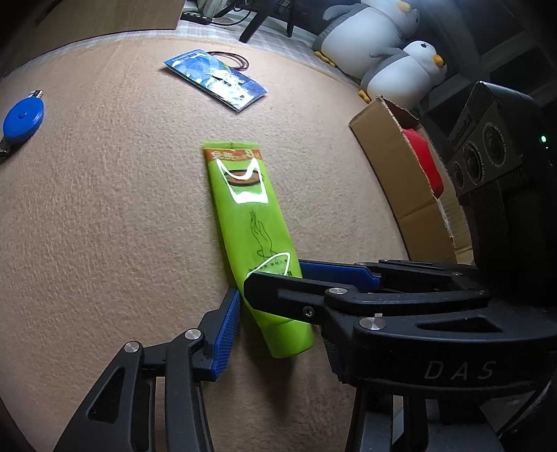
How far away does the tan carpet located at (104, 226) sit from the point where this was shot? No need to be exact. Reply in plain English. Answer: The camera sees the tan carpet located at (104, 226) at a depth of 10 centimetres.
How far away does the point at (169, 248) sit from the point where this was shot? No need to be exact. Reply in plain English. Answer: The camera sees the point at (169, 248) at a depth of 11 centimetres.
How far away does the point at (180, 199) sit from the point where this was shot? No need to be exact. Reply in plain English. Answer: The camera sees the point at (180, 199) at a depth of 13 centimetres.
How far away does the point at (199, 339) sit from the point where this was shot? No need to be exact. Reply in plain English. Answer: The camera sees the point at (199, 339) at a depth of 7 centimetres.
